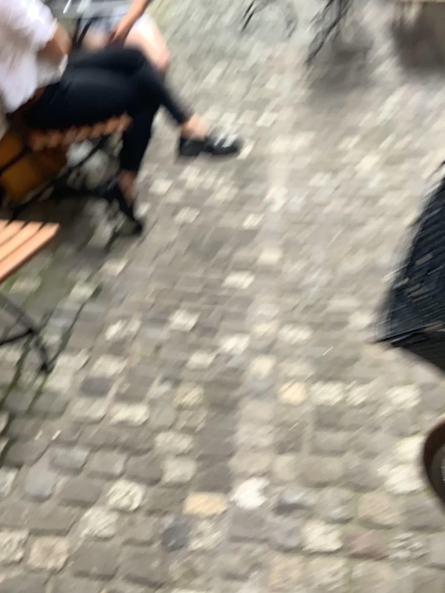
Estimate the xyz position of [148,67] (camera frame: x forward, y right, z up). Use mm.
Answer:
(3010, -292, 909)

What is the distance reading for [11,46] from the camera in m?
2.72

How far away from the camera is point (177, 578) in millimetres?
1657

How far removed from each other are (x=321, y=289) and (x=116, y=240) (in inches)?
33.8

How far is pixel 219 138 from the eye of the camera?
3.07m

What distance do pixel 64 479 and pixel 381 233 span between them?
72.3 inches

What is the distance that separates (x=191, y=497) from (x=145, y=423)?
304 millimetres

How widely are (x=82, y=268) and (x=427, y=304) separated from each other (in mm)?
1944

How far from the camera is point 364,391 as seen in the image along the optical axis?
87.9 inches

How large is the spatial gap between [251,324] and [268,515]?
0.85m

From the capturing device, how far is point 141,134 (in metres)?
3.03

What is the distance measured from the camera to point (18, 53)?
8.95 ft

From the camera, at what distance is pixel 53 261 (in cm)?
287

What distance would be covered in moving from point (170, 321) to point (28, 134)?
950mm

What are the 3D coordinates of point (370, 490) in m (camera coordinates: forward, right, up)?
(1.89, 0.37, -0.49)

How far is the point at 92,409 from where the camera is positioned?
84.0 inches

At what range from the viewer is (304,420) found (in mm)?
2131

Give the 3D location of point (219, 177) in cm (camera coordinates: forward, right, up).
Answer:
(370, -2, 58)
